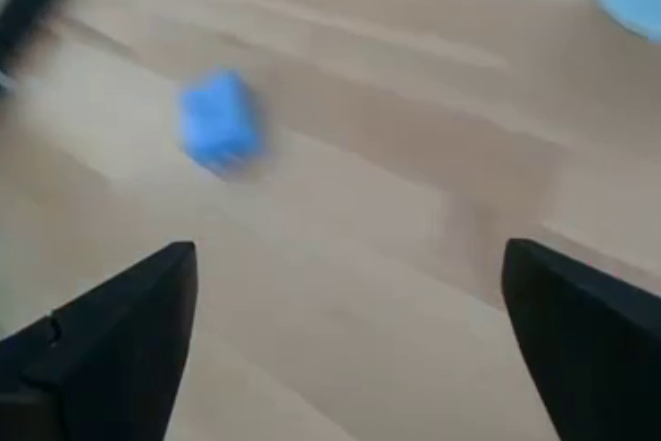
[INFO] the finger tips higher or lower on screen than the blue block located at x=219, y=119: lower
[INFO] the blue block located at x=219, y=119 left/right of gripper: left
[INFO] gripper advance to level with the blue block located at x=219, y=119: 28.8 cm
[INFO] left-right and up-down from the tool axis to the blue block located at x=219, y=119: 6.9 cm left, 5.3 cm down
